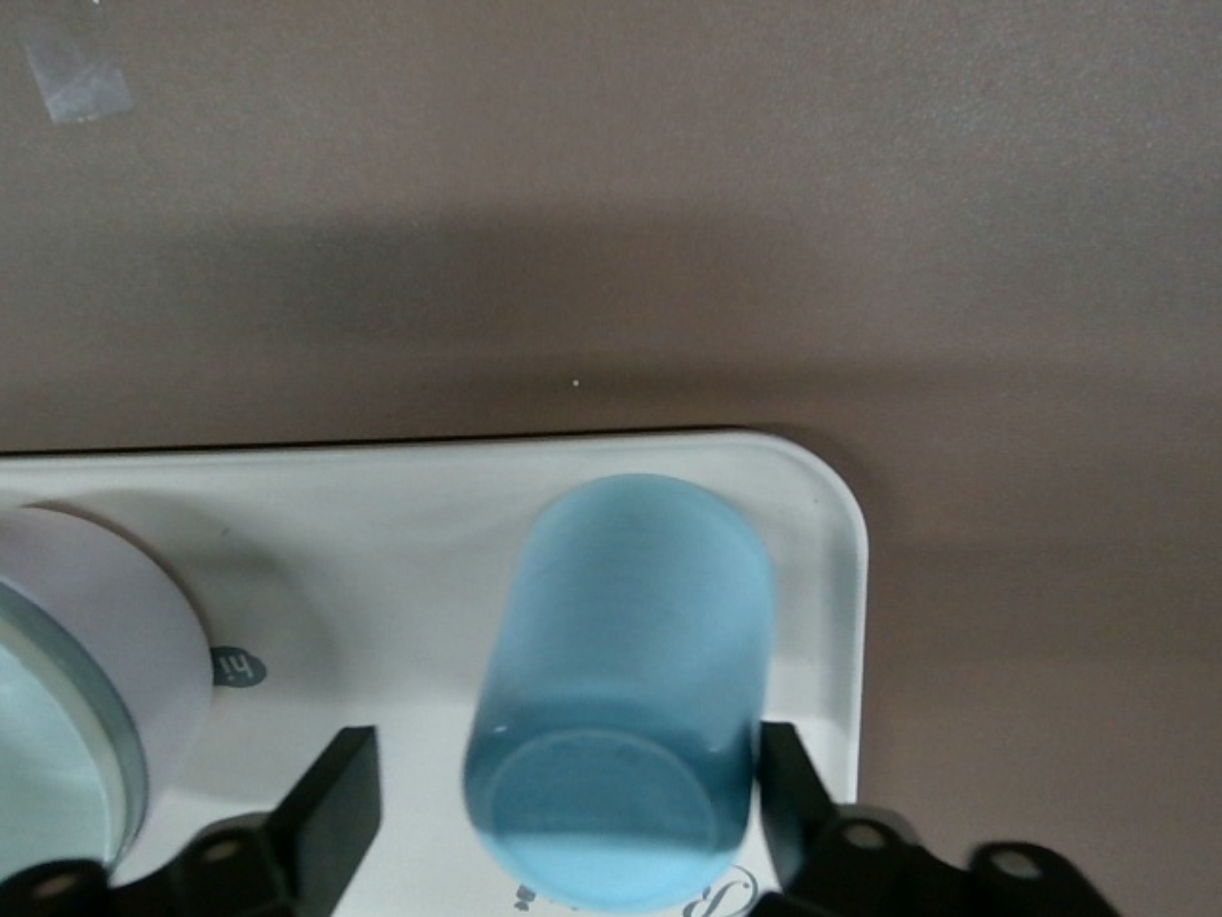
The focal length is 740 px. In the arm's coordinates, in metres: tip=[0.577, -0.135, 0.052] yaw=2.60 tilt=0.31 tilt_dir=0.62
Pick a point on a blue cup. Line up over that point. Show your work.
Blue cup: at (608, 768)
Going straight down, the gripper lands at: (570, 746)
Offset right in the picture ~ 0.013 m
Offset up in the picture ~ 0.022 m, after correcting for the viewing angle (in raw pixels, the point is below the landing spot)
Picture right, in the arm's axes = (cos(yaw), sin(yaw)) = (cos(2.60), sin(2.60)) = (-0.857, 0.516)
Picture up, in the arm's axes = (-sin(yaw), cos(yaw)) = (-0.516, -0.857)
Move = offset right * picture right + offset up * picture up = 0.013 * (-0.857, 0.516) + 0.022 * (-0.516, -0.857) = (-0.022, -0.012) m
New position = tip + move = (0.577, -0.135) + (-0.022, -0.012) = (0.555, -0.147) m
Length of the move = sqrt((-0.022)**2 + (-0.012)**2) = 0.025 m
Lined up already (within 0.02 m)? 0.025 >= 0.02, so no
